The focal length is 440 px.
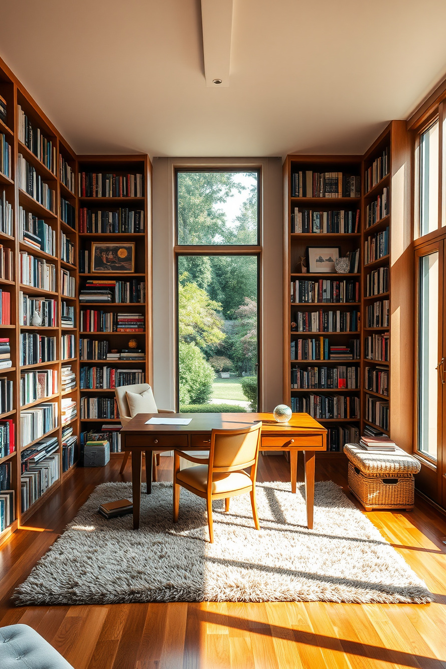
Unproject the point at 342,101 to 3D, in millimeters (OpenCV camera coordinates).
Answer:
(1030, -2012, 3912)

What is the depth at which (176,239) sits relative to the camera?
540 cm

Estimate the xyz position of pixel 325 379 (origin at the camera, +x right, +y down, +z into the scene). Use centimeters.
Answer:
(120, 53, 517)

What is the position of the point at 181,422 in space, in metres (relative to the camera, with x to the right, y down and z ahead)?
(-0.33, 0.69, 3.46)

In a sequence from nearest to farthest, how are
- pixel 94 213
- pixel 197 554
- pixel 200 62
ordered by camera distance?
pixel 197 554 → pixel 200 62 → pixel 94 213

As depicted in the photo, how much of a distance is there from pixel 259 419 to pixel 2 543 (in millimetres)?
2063

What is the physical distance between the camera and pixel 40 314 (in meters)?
3.91

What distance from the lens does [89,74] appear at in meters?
3.47

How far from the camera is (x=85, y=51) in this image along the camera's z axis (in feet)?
10.5

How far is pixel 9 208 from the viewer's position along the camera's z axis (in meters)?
3.28

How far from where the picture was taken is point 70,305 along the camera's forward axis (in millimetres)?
4964

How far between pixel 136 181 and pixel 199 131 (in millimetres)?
993

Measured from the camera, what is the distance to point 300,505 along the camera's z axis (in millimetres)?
3602

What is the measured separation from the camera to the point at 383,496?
3.59 meters

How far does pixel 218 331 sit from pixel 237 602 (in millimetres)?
3418

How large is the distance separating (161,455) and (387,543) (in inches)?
111

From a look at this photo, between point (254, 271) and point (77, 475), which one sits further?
point (254, 271)

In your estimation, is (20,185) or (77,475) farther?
(77,475)

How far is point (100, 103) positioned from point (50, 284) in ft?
5.43

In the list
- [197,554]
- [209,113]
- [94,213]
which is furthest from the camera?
[94,213]

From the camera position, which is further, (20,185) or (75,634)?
(20,185)

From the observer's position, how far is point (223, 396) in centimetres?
544

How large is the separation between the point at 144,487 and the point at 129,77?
3456 millimetres
